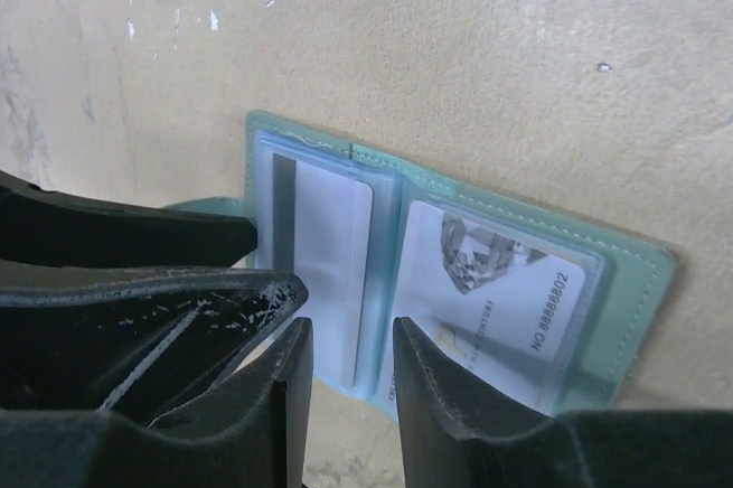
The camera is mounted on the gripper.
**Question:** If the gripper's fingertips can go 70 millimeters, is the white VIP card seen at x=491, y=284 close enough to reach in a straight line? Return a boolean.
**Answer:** True

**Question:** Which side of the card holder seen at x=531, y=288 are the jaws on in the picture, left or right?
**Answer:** Left

